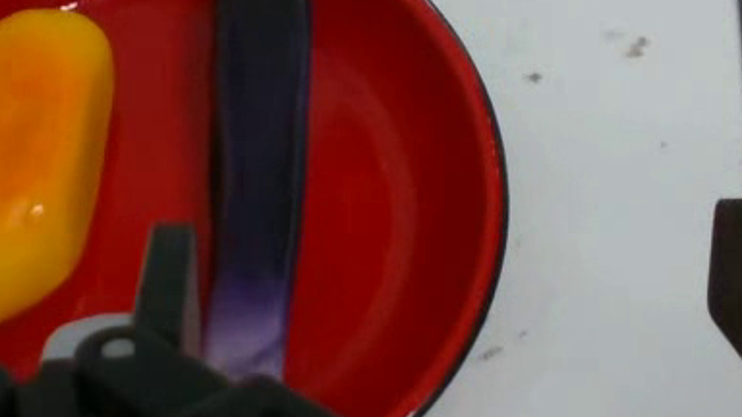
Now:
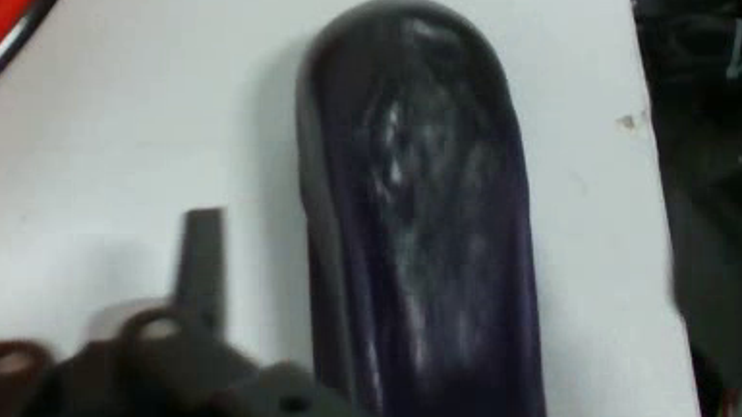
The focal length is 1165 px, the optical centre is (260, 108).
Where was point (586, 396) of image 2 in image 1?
out of view
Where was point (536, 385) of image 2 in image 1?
out of view
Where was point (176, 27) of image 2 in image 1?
[494, 389]
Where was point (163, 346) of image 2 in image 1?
on the gripper
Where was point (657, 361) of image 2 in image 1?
out of view
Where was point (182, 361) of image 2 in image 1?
on the gripper
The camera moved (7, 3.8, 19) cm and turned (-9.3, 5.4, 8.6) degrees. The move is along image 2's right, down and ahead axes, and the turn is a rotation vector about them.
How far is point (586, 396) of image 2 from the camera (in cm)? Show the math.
In image 1: out of view, so can't triangulate
Depth by eye ≈ 23.1 cm
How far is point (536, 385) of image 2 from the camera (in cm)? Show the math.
In image 1: out of view, so can't triangulate
Depth by eye ≈ 20.6 cm
